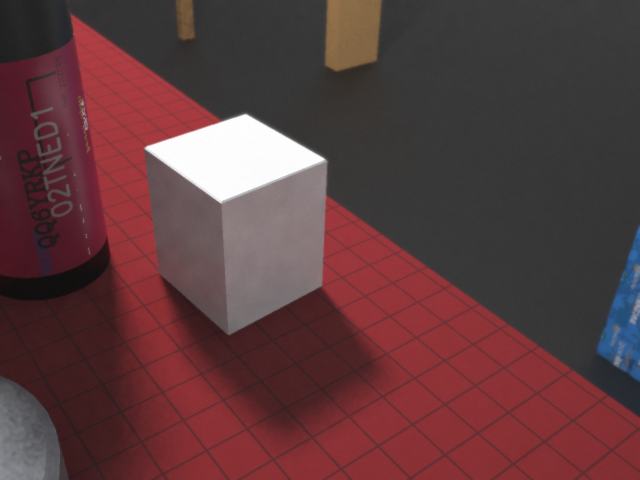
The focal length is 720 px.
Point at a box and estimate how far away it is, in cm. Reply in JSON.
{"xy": [238, 219], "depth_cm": 32.4}
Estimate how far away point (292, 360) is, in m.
0.344
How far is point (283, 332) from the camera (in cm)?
36.0
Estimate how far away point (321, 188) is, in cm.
35.3
